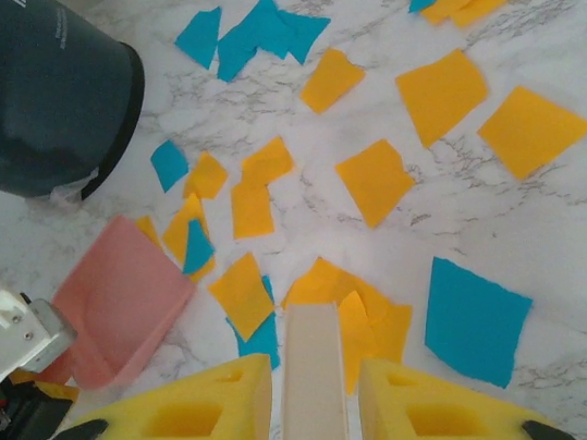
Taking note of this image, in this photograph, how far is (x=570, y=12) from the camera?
266 millimetres

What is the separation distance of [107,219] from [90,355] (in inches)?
5.65

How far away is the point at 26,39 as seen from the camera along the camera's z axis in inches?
16.03

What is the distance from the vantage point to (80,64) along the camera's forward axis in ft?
1.474

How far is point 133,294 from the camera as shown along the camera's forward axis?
0.418 meters

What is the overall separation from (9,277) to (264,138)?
407mm

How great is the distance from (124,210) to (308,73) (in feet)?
0.805

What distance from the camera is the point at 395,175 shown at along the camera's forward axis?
0.998 feet

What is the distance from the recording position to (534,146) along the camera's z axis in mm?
258

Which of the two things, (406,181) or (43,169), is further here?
(43,169)

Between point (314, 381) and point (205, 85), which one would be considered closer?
point (314, 381)

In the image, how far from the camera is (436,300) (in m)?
0.266

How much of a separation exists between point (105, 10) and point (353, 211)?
0.536 metres

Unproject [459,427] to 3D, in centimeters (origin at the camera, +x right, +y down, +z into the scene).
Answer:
(2.8, 3.5, 7.0)

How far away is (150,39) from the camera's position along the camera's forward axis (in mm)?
535

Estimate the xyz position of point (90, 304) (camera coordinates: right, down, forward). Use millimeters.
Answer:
(-207, 86, 449)

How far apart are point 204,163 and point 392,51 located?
7.92 inches

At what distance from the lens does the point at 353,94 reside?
34.4cm

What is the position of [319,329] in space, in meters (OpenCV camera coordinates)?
(0.006, 0.024, 0.094)

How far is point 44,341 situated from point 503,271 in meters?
0.325

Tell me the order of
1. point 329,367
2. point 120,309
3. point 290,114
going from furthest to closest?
point 120,309 → point 290,114 → point 329,367

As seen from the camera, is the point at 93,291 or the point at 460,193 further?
the point at 93,291

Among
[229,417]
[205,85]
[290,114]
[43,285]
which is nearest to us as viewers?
[229,417]
